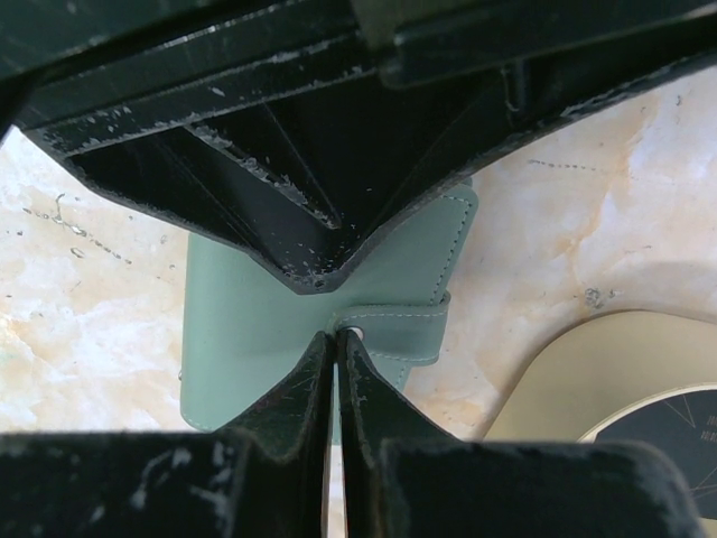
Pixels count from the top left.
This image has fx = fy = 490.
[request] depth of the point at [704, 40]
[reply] About 4.8 centimeters.
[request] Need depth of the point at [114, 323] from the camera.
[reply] Roughly 16.1 centimeters.
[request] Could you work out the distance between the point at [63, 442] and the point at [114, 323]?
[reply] Just about 14.2 centimeters.
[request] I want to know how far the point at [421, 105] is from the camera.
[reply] Somewhere near 7.3 centimeters.
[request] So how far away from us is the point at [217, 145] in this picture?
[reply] 6.6 centimeters, roughly.
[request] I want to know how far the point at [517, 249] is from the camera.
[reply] Approximately 15.9 centimeters.
